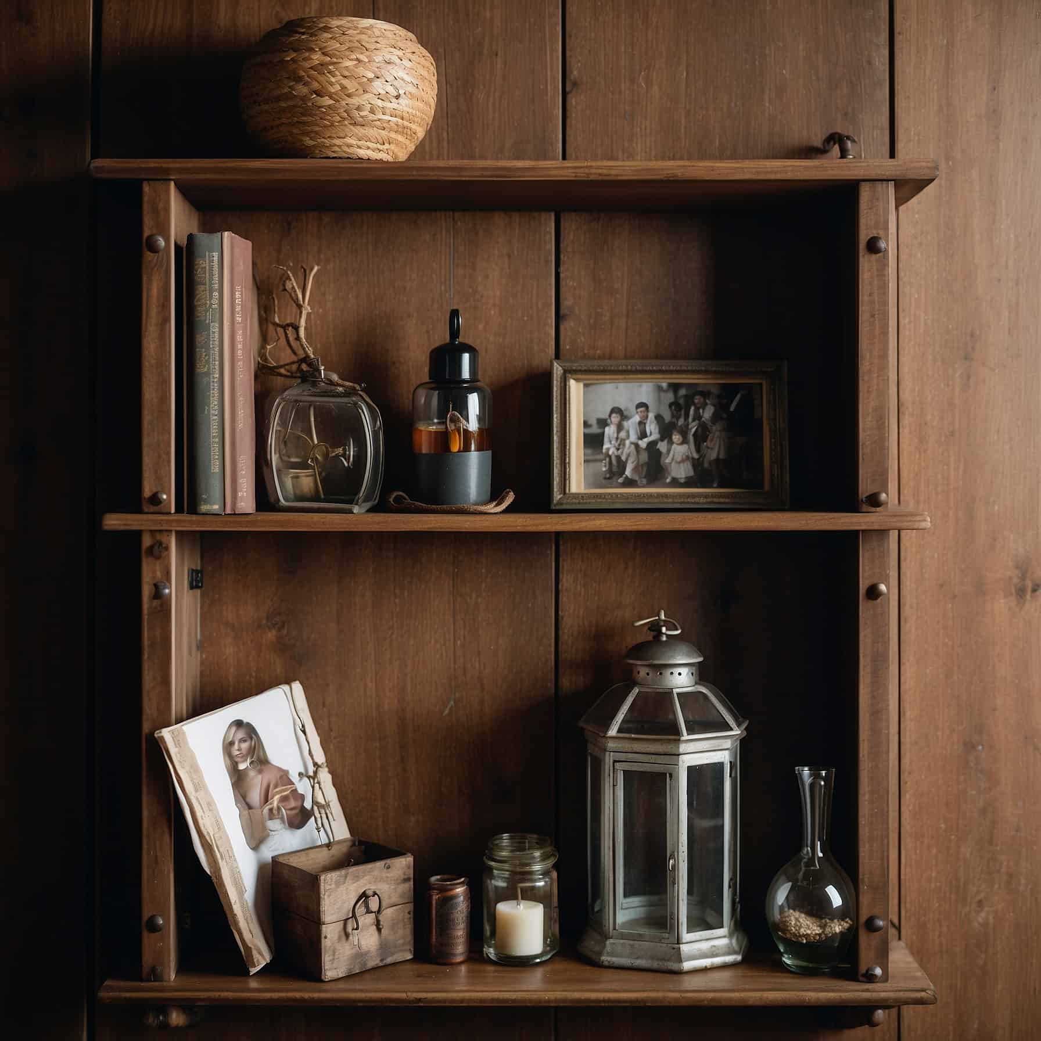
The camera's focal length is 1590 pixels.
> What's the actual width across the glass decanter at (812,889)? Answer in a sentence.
The glass decanter at (812,889) measures 7 cm across.
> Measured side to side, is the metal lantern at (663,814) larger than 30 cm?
no
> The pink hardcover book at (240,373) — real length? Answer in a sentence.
Tip to tip, the pink hardcover book at (240,373) measures about 23 cm.
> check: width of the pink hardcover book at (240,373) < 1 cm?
no
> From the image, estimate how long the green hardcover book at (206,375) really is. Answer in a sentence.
The span of the green hardcover book at (206,375) along its longest direction is 23 cm.
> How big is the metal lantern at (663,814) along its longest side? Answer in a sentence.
End to end, the metal lantern at (663,814) spans about 31 cm.
